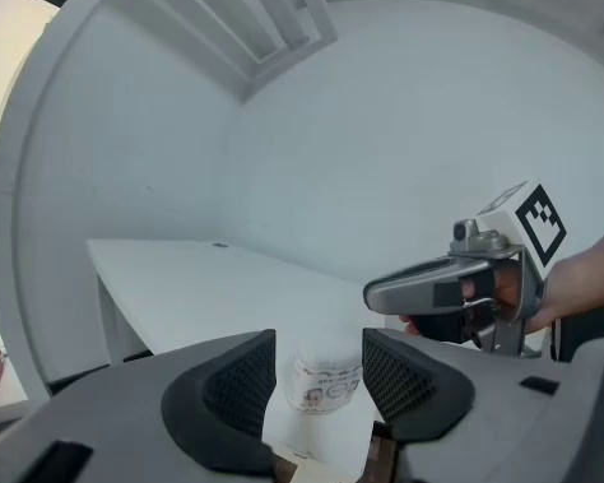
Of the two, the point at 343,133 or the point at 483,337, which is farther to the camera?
the point at 343,133

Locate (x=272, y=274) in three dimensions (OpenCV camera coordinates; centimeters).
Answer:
(-9.4, 10.4, 59.8)

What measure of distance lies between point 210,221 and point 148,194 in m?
0.390

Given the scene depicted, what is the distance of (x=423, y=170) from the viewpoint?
616 mm

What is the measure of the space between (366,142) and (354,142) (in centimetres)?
4.9

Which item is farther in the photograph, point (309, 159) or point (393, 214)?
point (309, 159)

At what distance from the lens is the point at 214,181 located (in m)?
1.028

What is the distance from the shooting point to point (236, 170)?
99.8 centimetres

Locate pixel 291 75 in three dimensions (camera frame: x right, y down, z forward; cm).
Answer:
(-7.8, -92.8, 87.6)

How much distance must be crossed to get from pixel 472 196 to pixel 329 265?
2.008 feet

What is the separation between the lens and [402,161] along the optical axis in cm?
65.0

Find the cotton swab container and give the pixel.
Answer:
[323,380]

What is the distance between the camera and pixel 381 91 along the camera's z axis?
2.217 feet

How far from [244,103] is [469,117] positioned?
1.190 meters

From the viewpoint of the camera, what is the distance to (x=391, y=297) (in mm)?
136

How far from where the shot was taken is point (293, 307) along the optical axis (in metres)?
0.405

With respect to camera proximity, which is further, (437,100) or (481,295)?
(437,100)

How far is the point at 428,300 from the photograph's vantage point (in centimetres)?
12.2
